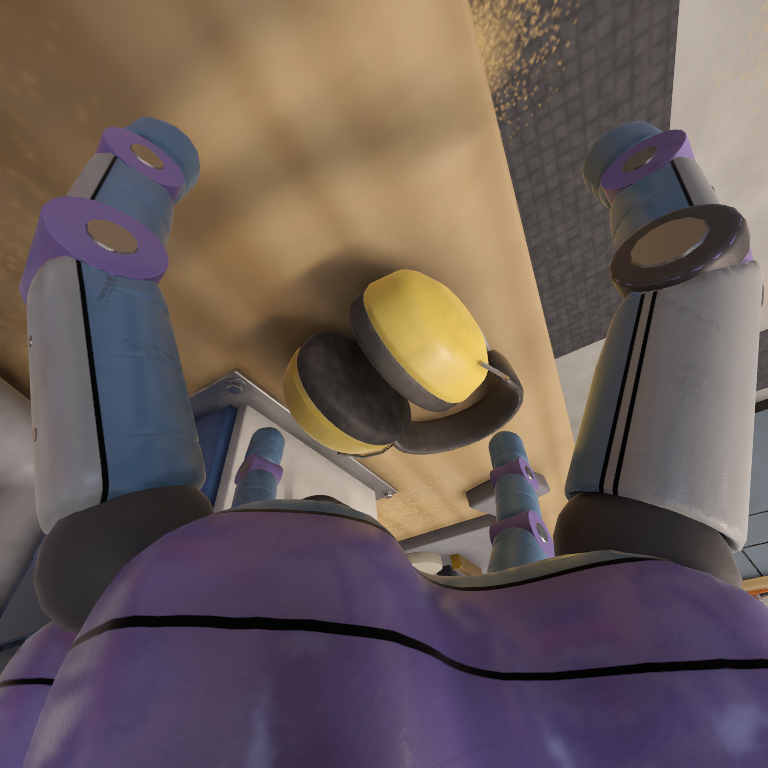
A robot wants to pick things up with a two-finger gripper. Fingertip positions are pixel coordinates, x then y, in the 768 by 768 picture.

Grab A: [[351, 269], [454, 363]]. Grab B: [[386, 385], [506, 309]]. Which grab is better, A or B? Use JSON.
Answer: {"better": "B", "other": "finger_hits_object"}

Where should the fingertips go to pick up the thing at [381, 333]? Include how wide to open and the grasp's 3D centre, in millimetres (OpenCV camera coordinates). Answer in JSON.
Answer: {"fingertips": [[365, 375], [499, 290]], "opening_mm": 90, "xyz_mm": [24, -26, 189]}

